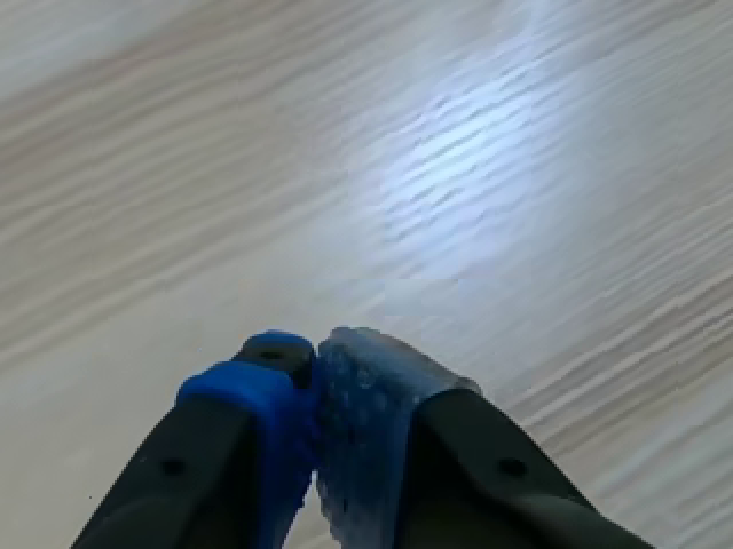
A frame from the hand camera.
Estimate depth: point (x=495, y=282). It's roughly 23.0 cm from the lens.
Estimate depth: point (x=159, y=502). It's roughly 8.3 cm from the lens.
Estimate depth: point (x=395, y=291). It's roughly 22.9 cm from the lens.
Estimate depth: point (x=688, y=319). It's roughly 22.6 cm from the lens.
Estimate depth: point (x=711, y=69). It's roughly 25.6 cm from the lens.
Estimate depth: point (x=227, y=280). It's roughly 23.0 cm from the lens.
